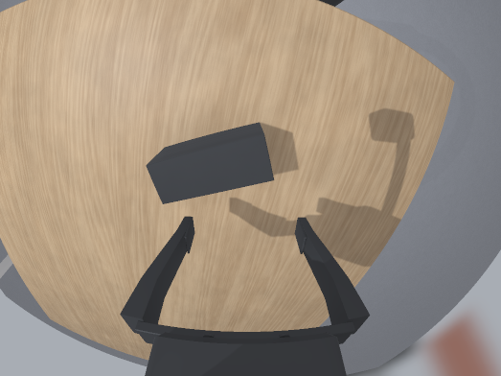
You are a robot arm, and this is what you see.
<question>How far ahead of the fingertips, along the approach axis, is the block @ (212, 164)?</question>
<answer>0.3 inches.</answer>
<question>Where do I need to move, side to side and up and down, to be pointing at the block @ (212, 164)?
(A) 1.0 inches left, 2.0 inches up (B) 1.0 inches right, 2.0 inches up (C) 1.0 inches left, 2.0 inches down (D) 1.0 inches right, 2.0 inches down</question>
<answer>(A)</answer>
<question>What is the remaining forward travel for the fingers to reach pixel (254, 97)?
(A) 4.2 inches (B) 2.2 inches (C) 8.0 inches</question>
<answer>(B)</answer>
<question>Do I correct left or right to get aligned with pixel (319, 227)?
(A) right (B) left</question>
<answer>(A)</answer>
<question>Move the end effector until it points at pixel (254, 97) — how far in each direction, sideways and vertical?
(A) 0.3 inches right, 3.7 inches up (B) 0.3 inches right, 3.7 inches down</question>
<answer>(A)</answer>
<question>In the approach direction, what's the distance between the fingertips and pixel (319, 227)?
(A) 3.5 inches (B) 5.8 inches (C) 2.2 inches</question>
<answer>(C)</answer>
